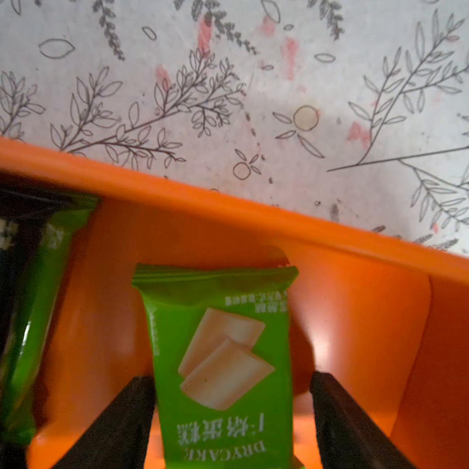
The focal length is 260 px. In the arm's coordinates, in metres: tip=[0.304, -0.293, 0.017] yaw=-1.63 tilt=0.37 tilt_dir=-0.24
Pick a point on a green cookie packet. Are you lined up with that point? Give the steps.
Green cookie packet: at (221, 357)
Spot straight below the gripper: (225, 383)
Gap right in the picture ≈ -0.003 m
Gap up in the picture ≈ 0.019 m
Picture right, in the arm's axes = (cos(yaw), sin(yaw)) = (cos(-1.63), sin(-1.63)) = (-0.059, -0.998)
Picture up, in the arm's axes = (-sin(yaw), cos(yaw)) = (0.998, -0.059)
Move = gap right · picture right + gap up · picture up = -0.003 · (-0.059, -0.998) + 0.019 · (0.998, -0.059) = (0.019, 0.002) m
Target = tip + move = (0.304, -0.293) + (0.019, 0.002) = (0.323, -0.291) m
Length of the move = √(0.019² + 0.002²) = 0.019 m
Lined up (within 0.02 m)? 0.019 < 0.02, so yes
